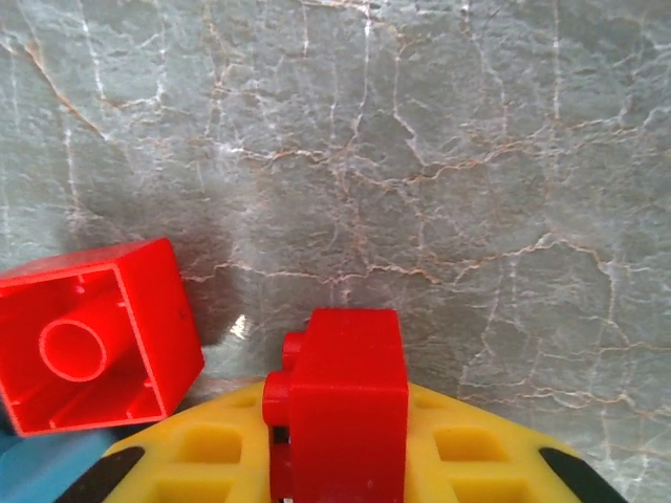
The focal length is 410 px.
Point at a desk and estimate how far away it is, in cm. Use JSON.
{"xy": [419, 156], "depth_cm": 8.5}
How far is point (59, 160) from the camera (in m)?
0.090
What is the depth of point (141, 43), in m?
0.082
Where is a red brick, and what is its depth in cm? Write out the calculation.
Location: (341, 403)
Edge pixels: (262, 405), (408, 405)
Size in pixels = 408 - 262 = 146 px
Physical size: about 2.4 cm
Depth = focal length * physical size / size in pixels = 410 * 2.4 / 146 = 6.7 cm
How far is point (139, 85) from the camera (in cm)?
8.4
